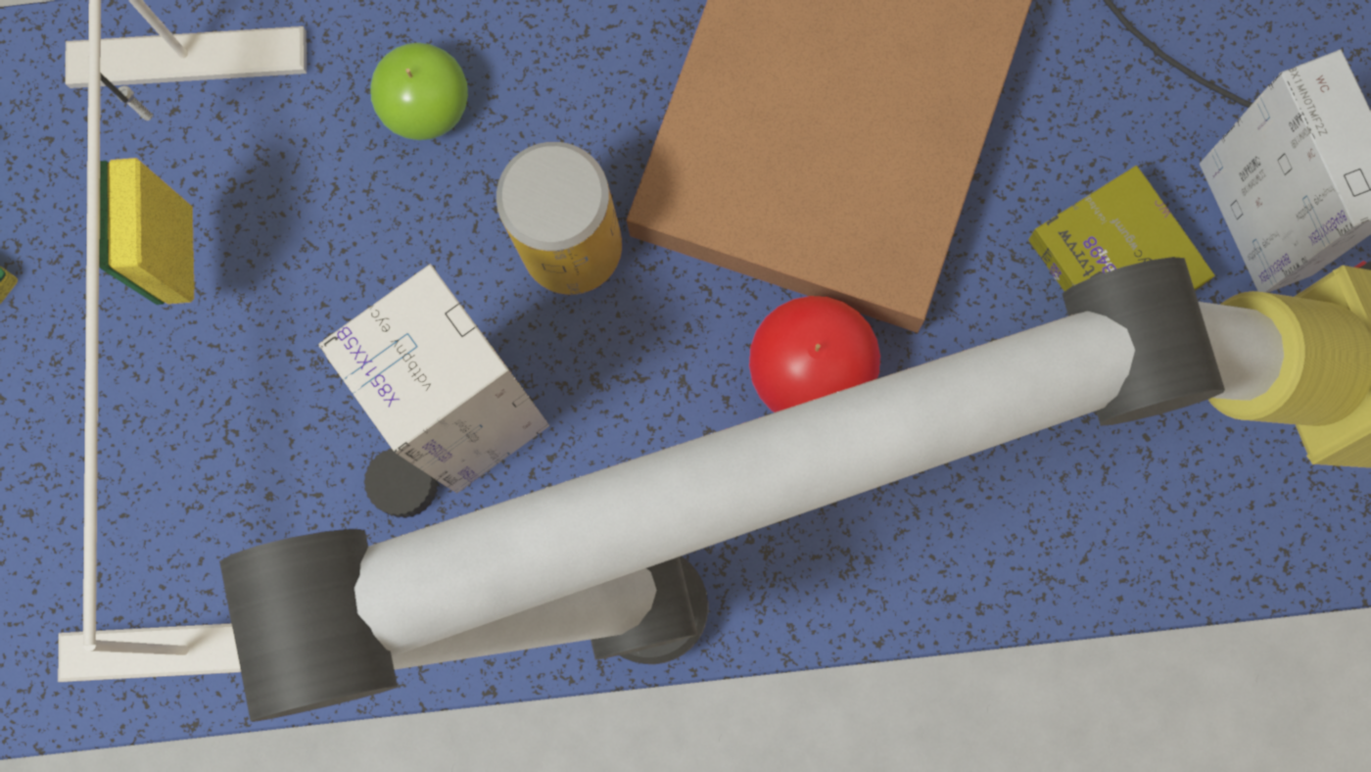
1. camera to the box at [434, 382] distance pls
I need it in mm. A rough figure will do. Return JSON.
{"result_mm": 883}
2. Depth of the cap at [399, 486] from the viewer in mm? A rough figure will do. Return JSON.
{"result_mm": 1050}
3. which one is more distant pixel [1115, 354] or the bolt at [135, 103]
Return JSON.
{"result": "bolt at [135, 103]"}
4. Say the depth of the can at [560, 217]. I need it in mm. A rough figure will do. Return JSON.
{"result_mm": 975}
